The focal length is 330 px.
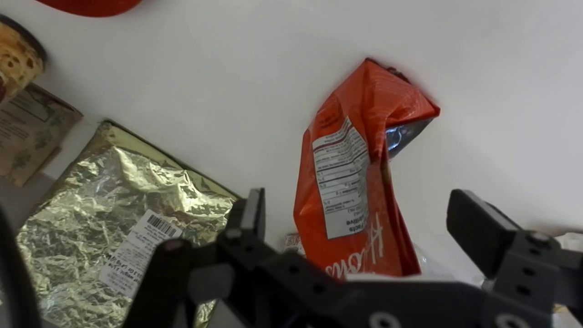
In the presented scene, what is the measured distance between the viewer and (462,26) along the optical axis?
20.2 centimetres

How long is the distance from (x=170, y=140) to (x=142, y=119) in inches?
1.75

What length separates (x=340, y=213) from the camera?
234 millimetres

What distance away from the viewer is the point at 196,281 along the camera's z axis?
0.107 meters

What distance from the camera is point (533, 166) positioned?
0.266 metres

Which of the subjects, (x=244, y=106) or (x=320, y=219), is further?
(x=244, y=106)

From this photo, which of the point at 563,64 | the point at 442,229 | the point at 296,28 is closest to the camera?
the point at 563,64

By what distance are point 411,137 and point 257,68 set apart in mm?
142

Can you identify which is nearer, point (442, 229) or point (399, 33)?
point (399, 33)

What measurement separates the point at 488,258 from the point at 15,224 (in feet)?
1.788

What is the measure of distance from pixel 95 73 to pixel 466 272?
0.540 metres

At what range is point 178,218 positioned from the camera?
1.634 ft

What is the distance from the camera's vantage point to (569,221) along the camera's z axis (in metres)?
0.303

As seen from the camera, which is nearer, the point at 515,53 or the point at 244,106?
the point at 515,53

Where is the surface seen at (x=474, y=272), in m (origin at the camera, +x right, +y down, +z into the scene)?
(0.247, 0.145, 0.450)

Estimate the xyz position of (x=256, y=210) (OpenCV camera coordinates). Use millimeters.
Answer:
(-14, 18, 134)

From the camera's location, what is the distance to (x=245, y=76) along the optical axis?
0.306 meters

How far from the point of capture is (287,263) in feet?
0.309

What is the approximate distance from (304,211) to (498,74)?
15.9cm

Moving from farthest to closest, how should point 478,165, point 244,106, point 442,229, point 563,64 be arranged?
point 442,229, point 244,106, point 478,165, point 563,64

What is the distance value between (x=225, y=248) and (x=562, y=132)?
0.823ft

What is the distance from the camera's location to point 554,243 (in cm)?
11.5

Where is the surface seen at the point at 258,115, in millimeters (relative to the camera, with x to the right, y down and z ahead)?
(-34, -51, 345)
